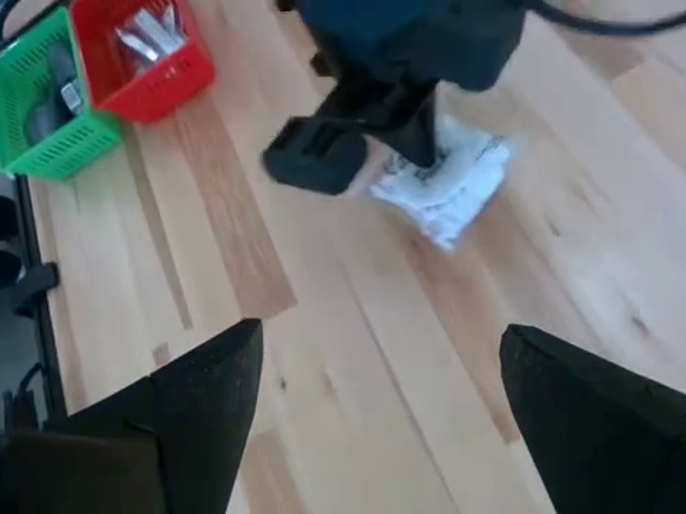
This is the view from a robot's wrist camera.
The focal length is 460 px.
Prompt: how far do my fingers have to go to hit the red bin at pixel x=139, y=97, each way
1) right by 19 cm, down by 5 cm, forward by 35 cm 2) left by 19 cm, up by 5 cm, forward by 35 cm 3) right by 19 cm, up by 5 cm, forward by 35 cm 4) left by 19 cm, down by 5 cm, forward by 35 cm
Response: 2

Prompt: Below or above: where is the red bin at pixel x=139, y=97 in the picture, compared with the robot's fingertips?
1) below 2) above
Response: 2

